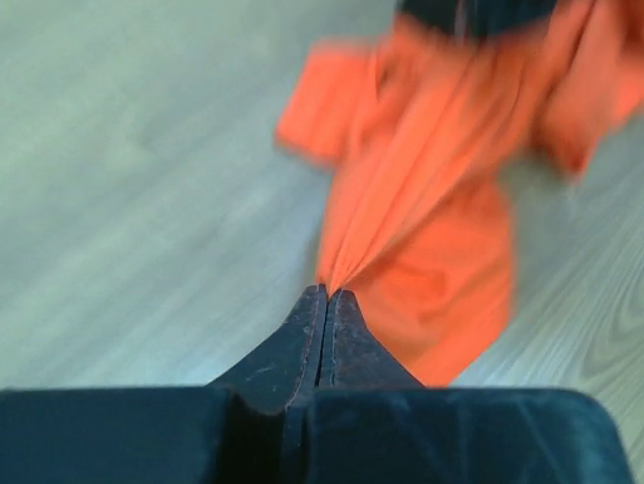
### Point (414,260) or point (344,316): which one is nearer the camera?
point (344,316)

### closer to camera: point (495,280) or point (309,324)?
point (309,324)

### Estimate the distance from the camera to point (170,4).
~33.0 centimeters

### Find the depth of point (438,374).
~26.2 centimeters

### Need depth of point (496,101) from the camera.
~27.8 centimeters

### Estimate the true distance between point (309,324) and point (170,4).
~29.8 centimeters

